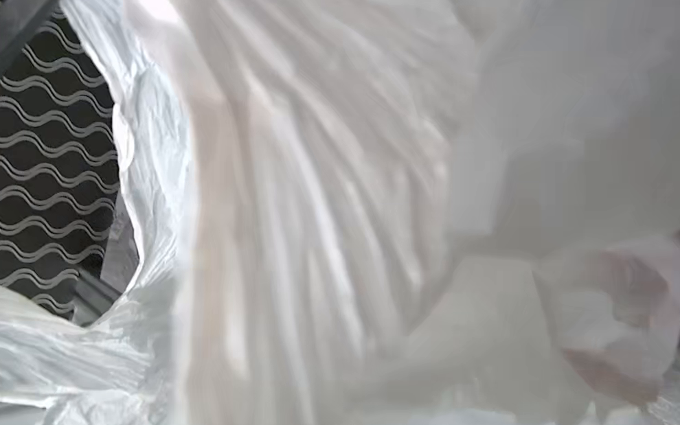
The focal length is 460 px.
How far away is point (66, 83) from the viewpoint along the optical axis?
64.8 centimetres

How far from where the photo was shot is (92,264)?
2.468ft

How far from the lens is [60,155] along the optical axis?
2.177 ft

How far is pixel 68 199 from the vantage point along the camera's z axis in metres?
0.691

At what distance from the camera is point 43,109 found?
0.625m

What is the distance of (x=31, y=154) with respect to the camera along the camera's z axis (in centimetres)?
62.4

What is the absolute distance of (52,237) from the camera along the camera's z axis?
0.681 m
